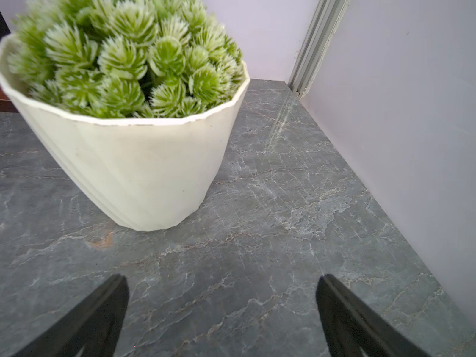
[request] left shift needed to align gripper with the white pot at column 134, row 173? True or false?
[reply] True.
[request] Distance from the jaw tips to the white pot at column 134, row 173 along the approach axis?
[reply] 32 millimetres.
